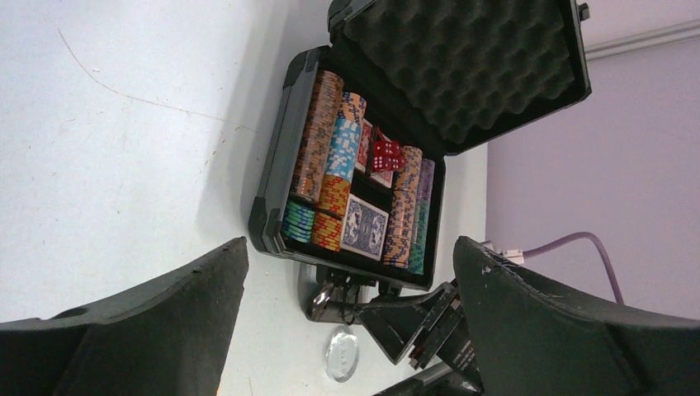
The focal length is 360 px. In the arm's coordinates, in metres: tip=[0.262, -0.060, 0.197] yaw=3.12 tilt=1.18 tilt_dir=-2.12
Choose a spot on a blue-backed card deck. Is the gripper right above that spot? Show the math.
Blue-backed card deck: pixel (366, 220)
Spot straight below the gripper: (154, 232)
Offset right in the picture ≈ 0.244 m
Offset up in the picture ≈ 0.007 m
Picture right, in the arm's axes = (cos(yaw), sin(yaw)) = (cos(3.12), sin(3.12)) = (-1.000, 0.022)
Picture up, in the arm's axes = (-sin(yaw), cos(yaw)) = (-0.022, -1.000)
Move = offset right · picture right + offset up · picture up = 0.244 · (-1.000, 0.022) + 0.007 · (-0.022, -1.000) = (-0.244, -0.002) m
Goal = tip + move = (0.262, -0.060) + (-0.244, -0.002) = (0.018, -0.062) m
Distance to move = √((-0.244)² + (-0.002)²) = 0.244 m
Lined up (within 0.02 m)? 0.244 ≥ 0.02, so no
